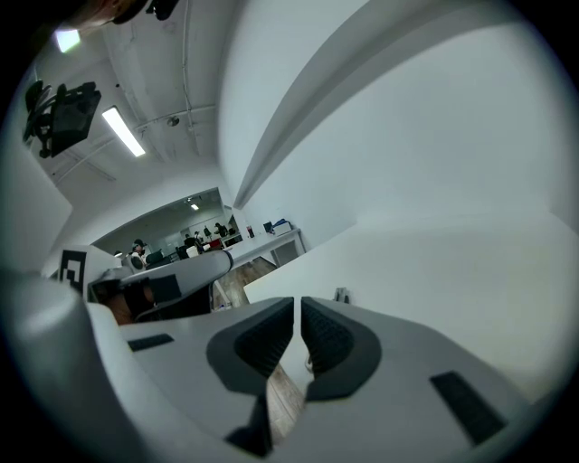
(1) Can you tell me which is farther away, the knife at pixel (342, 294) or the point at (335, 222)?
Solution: The point at (335, 222).
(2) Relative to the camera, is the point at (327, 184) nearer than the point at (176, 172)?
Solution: Yes.
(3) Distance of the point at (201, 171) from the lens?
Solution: 297.9cm.
